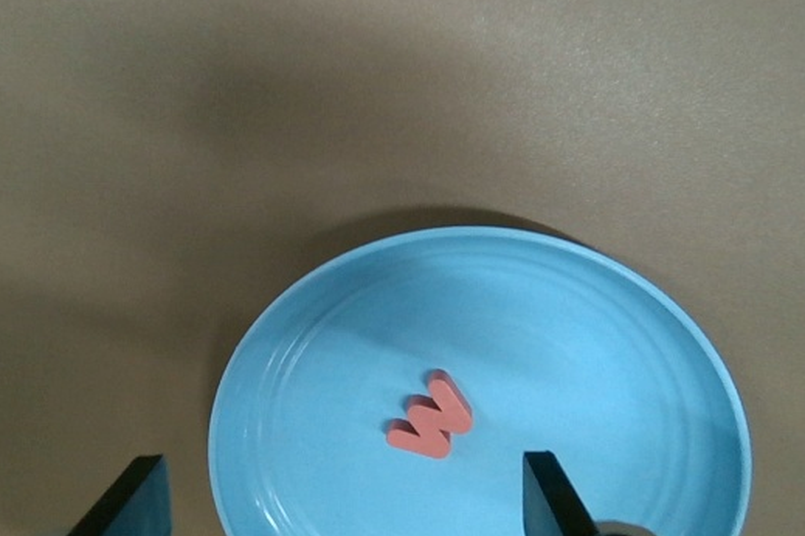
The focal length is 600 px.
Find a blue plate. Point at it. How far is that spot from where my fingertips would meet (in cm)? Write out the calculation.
Where the fingertips would meet: at (347, 460), depth ≈ 16.4 cm
Blue plate: at (616, 333), depth ≈ 21.6 cm
Ahead = object depth − fingertip depth = 21.6 − 16.4 = 5.2 cm
Right of the fingertips ≈ 9.4 cm
Down from the fingertips ≈ -2.7 cm
Distance = √(ahead² + right² + down²) = √(5.2² + 9.4² + (-2.7)²) = 11.1 cm
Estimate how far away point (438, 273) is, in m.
0.218
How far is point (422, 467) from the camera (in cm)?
24.3
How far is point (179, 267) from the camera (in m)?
0.235
